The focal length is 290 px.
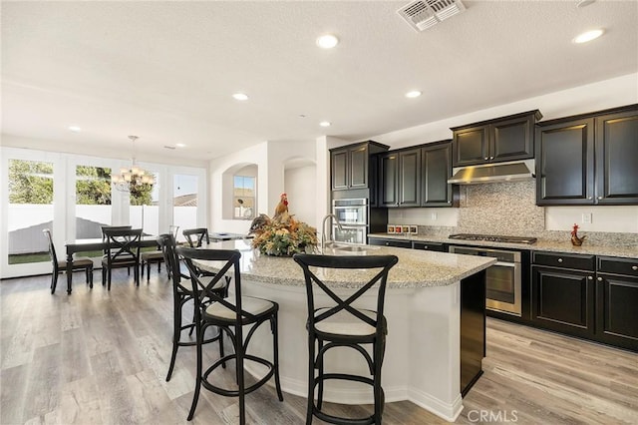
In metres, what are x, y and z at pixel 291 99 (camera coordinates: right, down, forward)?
(-0.34, -1.42, 3.61)

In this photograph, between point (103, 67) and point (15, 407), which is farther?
point (103, 67)

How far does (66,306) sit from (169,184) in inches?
157

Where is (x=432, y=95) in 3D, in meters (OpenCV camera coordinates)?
(1.38, -1.43, 3.50)

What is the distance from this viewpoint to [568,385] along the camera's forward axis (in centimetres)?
210

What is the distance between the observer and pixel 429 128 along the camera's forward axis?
4613 millimetres

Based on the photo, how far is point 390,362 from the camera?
6.23 ft

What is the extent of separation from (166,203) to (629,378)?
805 centimetres

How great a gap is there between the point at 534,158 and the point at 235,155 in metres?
5.77

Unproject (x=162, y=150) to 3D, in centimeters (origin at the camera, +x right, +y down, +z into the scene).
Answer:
(-357, -143, 657)

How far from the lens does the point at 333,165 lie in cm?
531

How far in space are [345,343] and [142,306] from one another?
3.42m

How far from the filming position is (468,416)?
1.77m

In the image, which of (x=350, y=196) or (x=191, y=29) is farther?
(x=350, y=196)

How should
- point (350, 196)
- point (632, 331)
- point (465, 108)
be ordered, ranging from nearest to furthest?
point (632, 331) < point (465, 108) < point (350, 196)

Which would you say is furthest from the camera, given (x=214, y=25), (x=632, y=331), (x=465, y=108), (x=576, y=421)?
(x=465, y=108)

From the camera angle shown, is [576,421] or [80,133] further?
[80,133]

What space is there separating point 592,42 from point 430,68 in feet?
4.15

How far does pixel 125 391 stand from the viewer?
2010 millimetres

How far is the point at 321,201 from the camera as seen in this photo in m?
5.52

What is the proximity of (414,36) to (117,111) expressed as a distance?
399 cm

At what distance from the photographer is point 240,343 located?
1.69 m

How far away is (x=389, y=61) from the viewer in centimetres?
269
